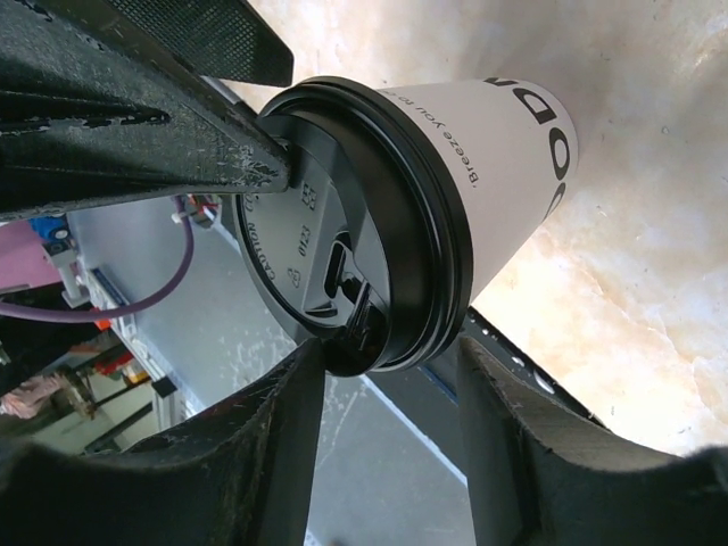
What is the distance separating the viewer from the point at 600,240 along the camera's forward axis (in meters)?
0.206

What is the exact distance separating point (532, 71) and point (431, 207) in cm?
11.6

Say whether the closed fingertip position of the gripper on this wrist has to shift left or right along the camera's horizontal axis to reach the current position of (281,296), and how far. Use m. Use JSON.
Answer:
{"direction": "left", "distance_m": 0.035}

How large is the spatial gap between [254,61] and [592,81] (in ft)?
0.409

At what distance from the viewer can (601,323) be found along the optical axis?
222mm

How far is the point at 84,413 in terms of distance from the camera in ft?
9.883

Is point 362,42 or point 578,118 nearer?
point 578,118

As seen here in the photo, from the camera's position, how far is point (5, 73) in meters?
0.105

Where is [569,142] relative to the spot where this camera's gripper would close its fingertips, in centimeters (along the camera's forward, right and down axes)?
(3.7, 7.2, -7.2)

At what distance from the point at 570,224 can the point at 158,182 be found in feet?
0.546

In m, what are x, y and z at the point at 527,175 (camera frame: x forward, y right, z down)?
(0.155, 0.053, -0.031)

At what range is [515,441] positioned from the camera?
0.073 meters

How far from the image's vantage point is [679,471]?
0.114 feet

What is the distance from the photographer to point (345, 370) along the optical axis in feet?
0.458

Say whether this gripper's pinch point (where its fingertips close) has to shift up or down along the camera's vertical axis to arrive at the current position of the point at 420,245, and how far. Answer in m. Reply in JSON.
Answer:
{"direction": "up", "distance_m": 0.028}

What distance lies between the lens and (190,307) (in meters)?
0.564

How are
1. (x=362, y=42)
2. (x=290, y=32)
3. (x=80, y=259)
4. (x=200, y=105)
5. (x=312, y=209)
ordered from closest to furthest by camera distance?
(x=200, y=105)
(x=312, y=209)
(x=362, y=42)
(x=290, y=32)
(x=80, y=259)

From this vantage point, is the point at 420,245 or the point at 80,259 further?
the point at 80,259

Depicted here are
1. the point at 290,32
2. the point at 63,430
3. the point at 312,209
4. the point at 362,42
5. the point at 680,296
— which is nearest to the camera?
the point at 312,209

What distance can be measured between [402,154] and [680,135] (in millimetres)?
118

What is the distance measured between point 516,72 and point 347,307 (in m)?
0.133

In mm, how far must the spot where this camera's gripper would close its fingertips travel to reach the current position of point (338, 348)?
17

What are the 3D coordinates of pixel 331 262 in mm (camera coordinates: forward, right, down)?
(136, -9, -3)

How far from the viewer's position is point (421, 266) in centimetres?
12.0

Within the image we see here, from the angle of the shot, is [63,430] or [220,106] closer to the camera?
[220,106]

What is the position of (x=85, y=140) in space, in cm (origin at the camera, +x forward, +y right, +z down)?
(11.9, -6.4, -3.1)

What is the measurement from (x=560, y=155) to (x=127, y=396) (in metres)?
3.564
